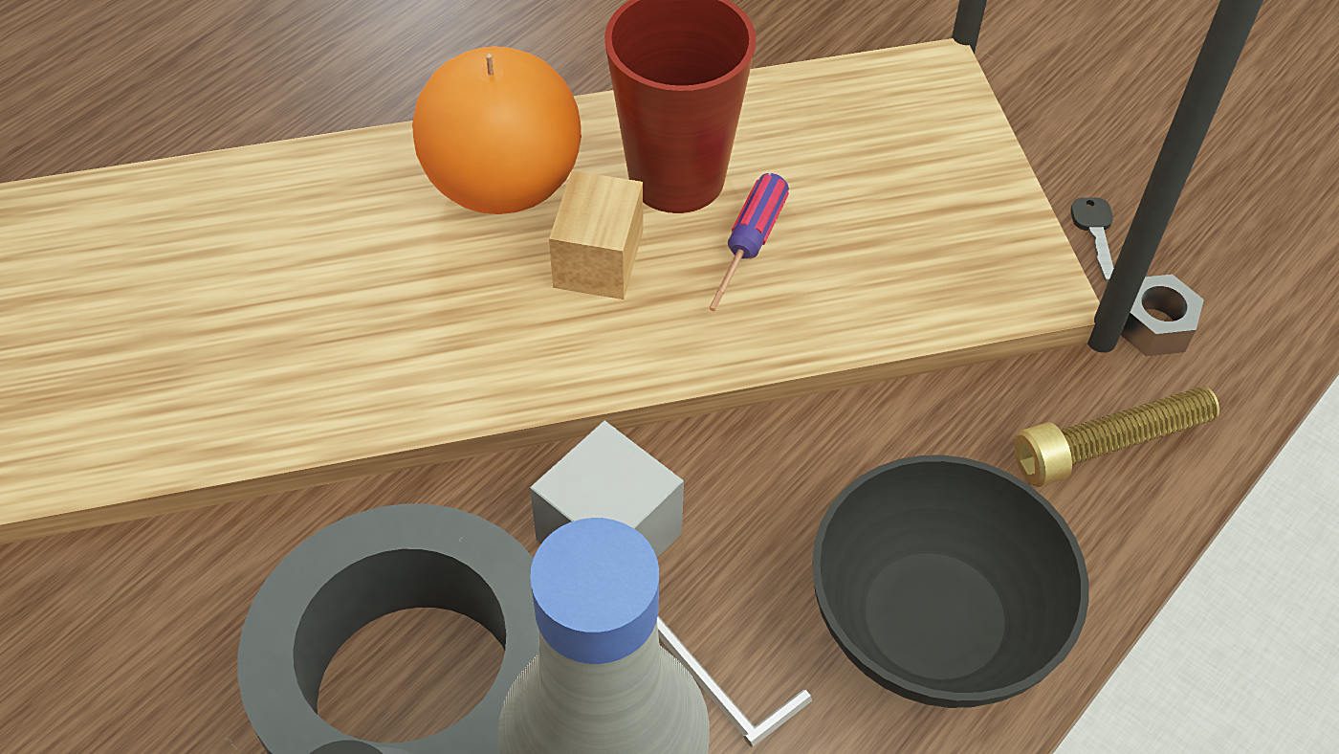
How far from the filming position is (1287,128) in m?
0.760

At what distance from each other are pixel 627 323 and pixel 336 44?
25.0 cm

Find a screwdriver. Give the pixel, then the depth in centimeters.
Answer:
(754,224), 67.8 centimeters

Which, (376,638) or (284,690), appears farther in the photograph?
(376,638)

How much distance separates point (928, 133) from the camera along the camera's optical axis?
73.5 centimetres

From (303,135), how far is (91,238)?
11.7cm

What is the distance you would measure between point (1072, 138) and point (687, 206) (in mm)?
207

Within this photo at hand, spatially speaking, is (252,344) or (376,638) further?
(252,344)

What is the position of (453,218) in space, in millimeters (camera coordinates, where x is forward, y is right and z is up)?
(699, -101, 74)

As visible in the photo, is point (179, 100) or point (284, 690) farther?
point (179, 100)

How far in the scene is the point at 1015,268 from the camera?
0.685m

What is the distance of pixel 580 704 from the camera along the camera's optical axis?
373mm

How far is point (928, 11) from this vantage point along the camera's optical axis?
0.808 meters

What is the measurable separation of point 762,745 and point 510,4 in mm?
435

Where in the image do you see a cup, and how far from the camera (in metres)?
(676, 119), 0.642 metres

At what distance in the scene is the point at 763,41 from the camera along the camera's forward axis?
0.793 meters

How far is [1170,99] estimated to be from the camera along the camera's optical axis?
0.771 metres

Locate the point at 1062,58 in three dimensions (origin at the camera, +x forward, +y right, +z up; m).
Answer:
(0.788, 0.207, 0.168)

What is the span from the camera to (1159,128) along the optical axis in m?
0.759
